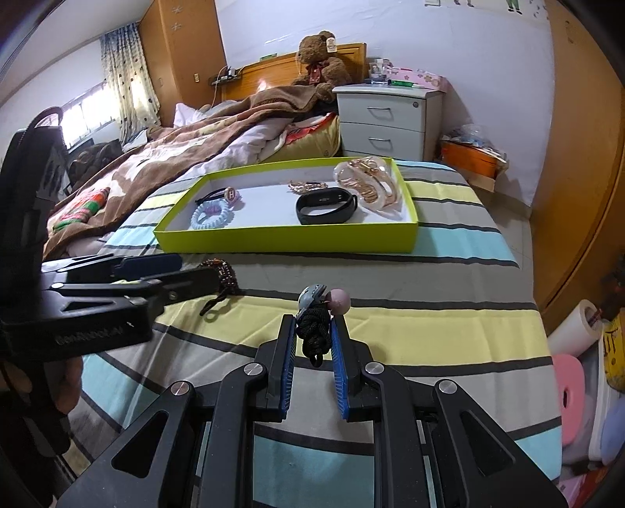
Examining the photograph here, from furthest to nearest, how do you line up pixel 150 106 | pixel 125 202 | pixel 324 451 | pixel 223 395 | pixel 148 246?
pixel 150 106
pixel 125 202
pixel 148 246
pixel 324 451
pixel 223 395

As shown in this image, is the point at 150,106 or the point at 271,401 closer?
the point at 271,401

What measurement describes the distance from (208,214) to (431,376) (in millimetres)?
303

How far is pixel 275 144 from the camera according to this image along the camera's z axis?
0.825 metres

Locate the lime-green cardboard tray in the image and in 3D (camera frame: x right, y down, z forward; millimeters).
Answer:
(289, 238), at (-18, -20, 208)

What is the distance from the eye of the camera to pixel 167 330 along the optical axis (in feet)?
0.576

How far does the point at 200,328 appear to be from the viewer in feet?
0.573

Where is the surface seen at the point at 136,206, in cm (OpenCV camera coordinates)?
(-47.6, -15.4, 51.7)

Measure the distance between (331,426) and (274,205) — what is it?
0.243 m

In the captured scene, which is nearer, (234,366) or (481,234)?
(234,366)

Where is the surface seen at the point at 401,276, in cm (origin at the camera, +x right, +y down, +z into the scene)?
(7.4, 1.2, 18.6)

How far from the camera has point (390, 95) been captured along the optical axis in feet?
2.356

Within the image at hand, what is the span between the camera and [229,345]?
16.2 cm

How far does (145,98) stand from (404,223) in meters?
2.929

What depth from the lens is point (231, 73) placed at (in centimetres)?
147.5

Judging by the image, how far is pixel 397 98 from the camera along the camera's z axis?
0.710m

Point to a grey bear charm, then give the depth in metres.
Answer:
(310, 297), 0.119 metres

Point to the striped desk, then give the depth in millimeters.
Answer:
(430,313), 158 millimeters

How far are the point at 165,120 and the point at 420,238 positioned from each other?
2.819m

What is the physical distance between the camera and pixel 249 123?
76.3 cm
